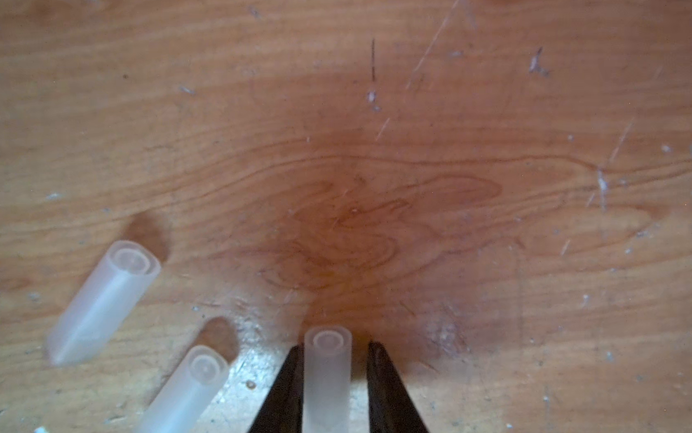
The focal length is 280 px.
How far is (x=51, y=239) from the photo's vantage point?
0.295ft

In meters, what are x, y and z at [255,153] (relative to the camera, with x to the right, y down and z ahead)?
(-0.029, -0.019, 0.087)

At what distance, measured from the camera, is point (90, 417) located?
102mm

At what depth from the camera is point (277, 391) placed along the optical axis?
0.074 metres

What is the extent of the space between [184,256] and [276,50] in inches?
2.73

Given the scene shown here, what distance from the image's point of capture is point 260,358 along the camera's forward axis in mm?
100

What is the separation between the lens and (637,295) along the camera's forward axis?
10.0 centimetres

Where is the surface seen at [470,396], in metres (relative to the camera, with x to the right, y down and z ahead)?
(0.045, 0.060, 0.105)

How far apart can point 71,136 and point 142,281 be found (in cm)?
4.9

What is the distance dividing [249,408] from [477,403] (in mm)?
83

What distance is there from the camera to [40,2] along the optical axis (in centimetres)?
7.7

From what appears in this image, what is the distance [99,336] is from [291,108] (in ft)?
0.295

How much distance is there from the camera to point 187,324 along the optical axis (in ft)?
0.316

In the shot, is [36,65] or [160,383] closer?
[36,65]

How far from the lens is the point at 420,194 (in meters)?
0.091

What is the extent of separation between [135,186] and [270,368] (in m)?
0.074

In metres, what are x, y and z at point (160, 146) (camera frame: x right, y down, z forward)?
(-0.059, -0.021, 0.086)

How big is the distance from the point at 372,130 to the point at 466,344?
7.7 centimetres

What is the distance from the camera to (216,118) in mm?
85
